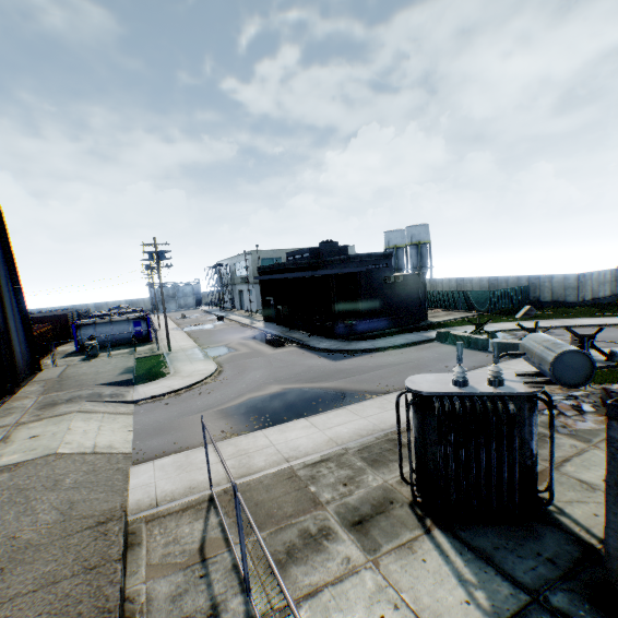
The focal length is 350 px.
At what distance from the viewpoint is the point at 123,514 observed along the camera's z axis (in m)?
8.17

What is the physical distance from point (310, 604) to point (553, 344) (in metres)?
6.91

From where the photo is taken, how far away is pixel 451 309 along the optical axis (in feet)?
134

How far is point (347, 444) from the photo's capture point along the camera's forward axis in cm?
1157

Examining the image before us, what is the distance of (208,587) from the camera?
6.56 meters

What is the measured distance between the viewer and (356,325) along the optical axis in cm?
3066

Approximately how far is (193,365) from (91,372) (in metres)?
6.48

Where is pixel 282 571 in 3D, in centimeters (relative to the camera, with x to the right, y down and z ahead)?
(-53, 522, 678)

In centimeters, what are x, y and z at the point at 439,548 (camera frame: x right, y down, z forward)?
(267, 491, 701)

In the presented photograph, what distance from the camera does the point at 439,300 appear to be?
4242 centimetres

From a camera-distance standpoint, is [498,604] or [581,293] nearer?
[498,604]

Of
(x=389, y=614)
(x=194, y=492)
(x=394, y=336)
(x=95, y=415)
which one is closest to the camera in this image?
(x=389, y=614)

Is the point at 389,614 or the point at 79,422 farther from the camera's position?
the point at 79,422

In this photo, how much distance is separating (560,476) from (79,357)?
3567 cm

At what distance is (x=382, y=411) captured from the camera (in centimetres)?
1407

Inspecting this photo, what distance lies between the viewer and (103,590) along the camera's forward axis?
6.13m

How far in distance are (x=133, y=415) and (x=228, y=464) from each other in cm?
806

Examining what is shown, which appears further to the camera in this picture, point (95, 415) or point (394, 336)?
point (394, 336)

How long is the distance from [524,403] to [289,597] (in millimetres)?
6118

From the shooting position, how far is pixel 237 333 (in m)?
39.0

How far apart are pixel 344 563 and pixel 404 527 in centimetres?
166

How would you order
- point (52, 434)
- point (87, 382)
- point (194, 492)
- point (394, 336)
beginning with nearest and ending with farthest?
1. point (194, 492)
2. point (52, 434)
3. point (87, 382)
4. point (394, 336)

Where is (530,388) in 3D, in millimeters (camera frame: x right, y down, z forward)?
(4722, 1707, 7422)
